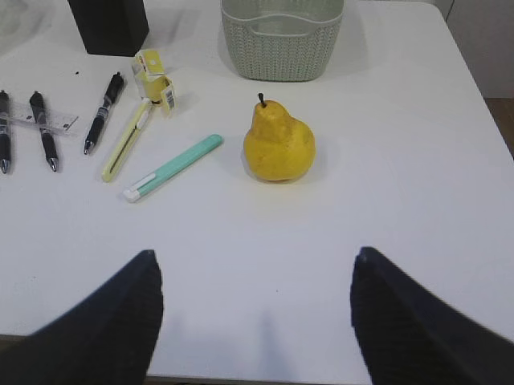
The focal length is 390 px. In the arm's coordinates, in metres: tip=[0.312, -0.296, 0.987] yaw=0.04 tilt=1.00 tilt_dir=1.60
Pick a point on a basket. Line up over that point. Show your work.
Basket: pixel (281, 40)
Where the gripper would land: (249, 365)
Offset right in the image ~ 0.041 m
Offset up in the image ~ 0.348 m
Image right, in the arm's axes = (cos(yaw), sin(yaw)) = (cos(0.04), sin(0.04)) = (0.999, 0.040)
Image up, in the arm's axes = (-sin(yaw), cos(yaw)) = (-0.040, 0.999)
Move = offset right * image right + offset up * image up = 0.041 * (0.999, 0.040) + 0.348 * (-0.040, 0.999) = (0.027, 0.349) m
New position = tip + move = (0.312, -0.296) + (0.027, 0.349) = (0.339, 0.053) m
Length of the move = sqrt(0.027**2 + 0.349**2) = 0.350 m
Lined up already (within 0.02 m)? 0.350 >= 0.02, so no
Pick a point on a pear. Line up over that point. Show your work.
Pear: pixel (279, 140)
Where the gripper would land: (249, 365)
Offset right in the image ~ 0.030 m
Offset up in the image ~ 0.190 m
Image right, in the arm's axes = (cos(yaw), sin(yaw)) = (cos(0.04), sin(0.04)) = (0.999, 0.040)
Image up, in the arm's axes = (-sin(yaw), cos(yaw)) = (-0.040, 0.999)
Move = offset right * image right + offset up * image up = 0.030 * (0.999, 0.040) + 0.190 * (-0.040, 0.999) = (0.022, 0.191) m
New position = tip + move = (0.312, -0.296) + (0.022, 0.191) = (0.334, -0.105) m
Length of the move = sqrt(0.022**2 + 0.191**2) = 0.192 m
Lined up already (within 0.02 m)? 0.192 >= 0.02, so no
